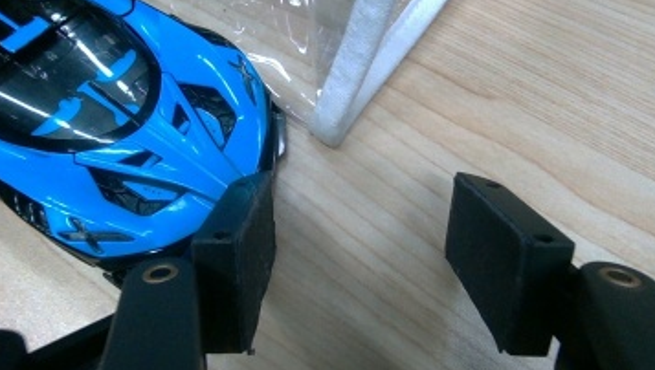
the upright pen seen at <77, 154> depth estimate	not in view
